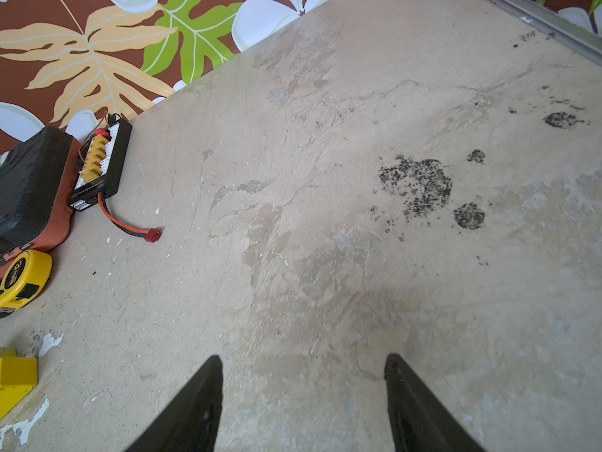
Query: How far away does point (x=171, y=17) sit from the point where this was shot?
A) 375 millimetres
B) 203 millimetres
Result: A
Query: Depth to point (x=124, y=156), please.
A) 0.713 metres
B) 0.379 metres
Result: B
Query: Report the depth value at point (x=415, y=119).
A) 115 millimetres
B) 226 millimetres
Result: B
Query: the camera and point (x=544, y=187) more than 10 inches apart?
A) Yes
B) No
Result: B
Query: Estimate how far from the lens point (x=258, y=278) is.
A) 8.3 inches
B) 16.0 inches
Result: A
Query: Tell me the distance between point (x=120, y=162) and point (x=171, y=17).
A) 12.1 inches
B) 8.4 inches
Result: B
